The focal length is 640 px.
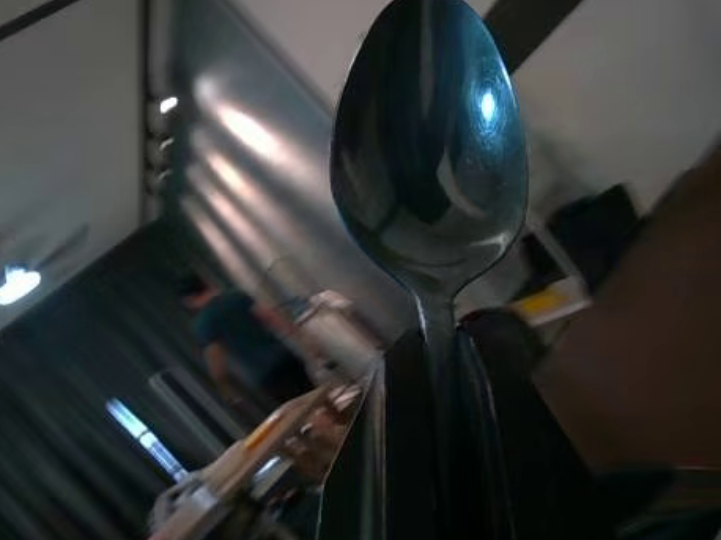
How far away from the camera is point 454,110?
12.1cm

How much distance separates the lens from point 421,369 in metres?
0.09

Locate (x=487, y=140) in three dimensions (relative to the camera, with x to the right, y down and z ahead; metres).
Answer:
(0.024, -0.025, 0.122)

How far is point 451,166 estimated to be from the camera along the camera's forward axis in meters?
0.12

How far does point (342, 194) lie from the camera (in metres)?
0.12

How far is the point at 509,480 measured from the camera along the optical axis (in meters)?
0.07

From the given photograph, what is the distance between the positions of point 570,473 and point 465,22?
3.50 inches

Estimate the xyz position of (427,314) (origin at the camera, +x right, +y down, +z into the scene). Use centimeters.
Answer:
(1.1, 0.7, 10.6)

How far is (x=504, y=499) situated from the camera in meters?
0.07

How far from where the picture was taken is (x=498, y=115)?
126mm

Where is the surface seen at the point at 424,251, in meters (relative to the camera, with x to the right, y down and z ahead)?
(0.012, -0.004, 0.117)

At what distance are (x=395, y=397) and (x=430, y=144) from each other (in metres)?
0.05

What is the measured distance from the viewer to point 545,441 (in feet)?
0.26

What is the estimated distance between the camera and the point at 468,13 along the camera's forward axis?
0.13 meters
